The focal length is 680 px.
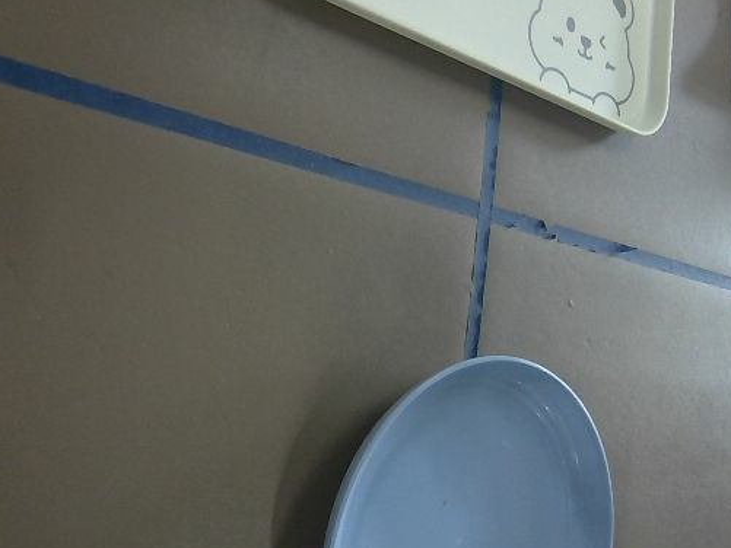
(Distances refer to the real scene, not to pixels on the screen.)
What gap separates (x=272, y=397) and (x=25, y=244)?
122 millimetres

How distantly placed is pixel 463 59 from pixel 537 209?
10.2 cm

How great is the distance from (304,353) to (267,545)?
87mm

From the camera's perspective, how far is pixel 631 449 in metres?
0.459

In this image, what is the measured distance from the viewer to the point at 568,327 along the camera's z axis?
42.5 cm

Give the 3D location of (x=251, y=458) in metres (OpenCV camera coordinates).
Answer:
(-0.050, 0.082, 0.301)

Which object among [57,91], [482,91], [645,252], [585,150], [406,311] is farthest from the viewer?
[645,252]

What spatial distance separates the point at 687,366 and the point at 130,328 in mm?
403

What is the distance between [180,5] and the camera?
0.285 metres

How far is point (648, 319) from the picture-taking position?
0.472m

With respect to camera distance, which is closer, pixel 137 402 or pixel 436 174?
pixel 137 402

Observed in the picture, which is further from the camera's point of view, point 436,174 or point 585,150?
point 585,150

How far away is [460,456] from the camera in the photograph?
14.40 inches

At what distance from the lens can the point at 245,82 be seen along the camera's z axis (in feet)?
0.991

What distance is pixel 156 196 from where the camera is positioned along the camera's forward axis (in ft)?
0.913

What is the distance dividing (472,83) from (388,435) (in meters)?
0.198

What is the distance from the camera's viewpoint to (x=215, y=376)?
0.956 feet

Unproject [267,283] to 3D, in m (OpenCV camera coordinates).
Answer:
(-0.044, 0.004, 0.307)

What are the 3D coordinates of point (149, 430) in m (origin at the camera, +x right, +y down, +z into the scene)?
(-0.088, 0.064, 0.275)

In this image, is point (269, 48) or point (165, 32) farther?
point (269, 48)

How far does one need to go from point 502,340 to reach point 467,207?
7.9 cm

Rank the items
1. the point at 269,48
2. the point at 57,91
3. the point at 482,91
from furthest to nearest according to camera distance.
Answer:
the point at 482,91 → the point at 269,48 → the point at 57,91

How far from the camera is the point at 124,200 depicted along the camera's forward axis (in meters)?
0.271
